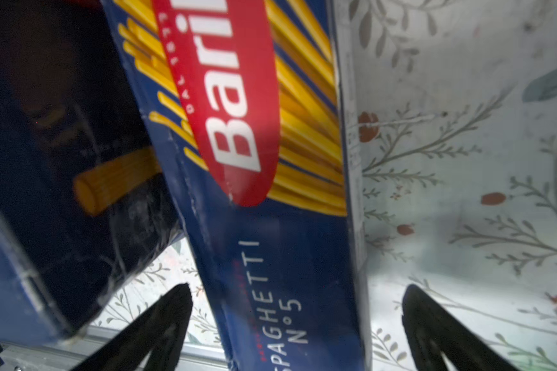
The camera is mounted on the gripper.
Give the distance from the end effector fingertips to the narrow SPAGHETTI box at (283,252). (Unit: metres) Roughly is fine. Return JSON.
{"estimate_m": 0.03}

